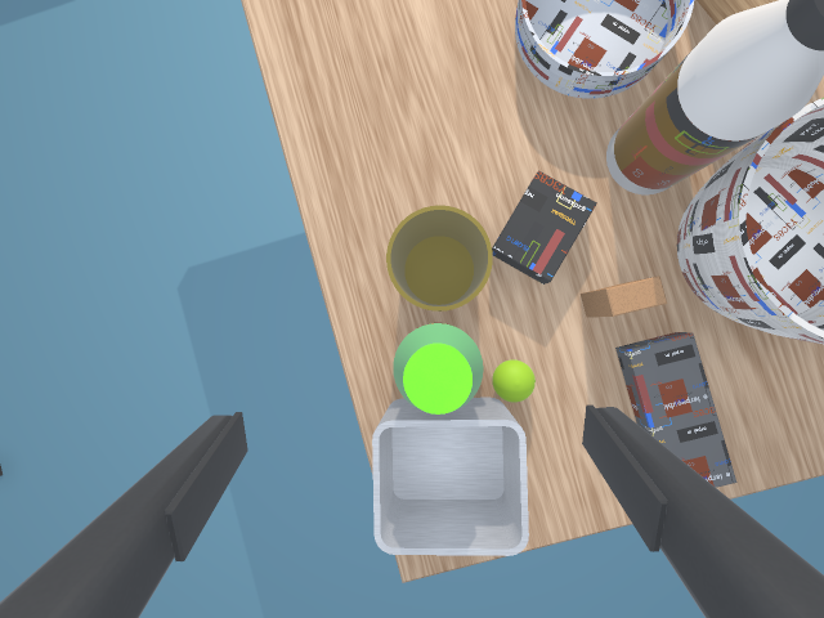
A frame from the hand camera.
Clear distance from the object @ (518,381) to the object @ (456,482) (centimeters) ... 0.3
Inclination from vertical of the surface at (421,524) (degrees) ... 0
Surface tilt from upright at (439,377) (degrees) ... 90
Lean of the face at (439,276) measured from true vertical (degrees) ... 90
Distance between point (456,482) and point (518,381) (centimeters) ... 9.2
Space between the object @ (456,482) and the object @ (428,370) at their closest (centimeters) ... 0.9
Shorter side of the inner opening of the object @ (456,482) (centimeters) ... 7.0
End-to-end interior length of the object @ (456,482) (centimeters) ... 8.2
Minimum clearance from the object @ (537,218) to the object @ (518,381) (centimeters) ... 5.9
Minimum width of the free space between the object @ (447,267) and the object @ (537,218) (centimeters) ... 1.0
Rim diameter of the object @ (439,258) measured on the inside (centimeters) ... 5.9
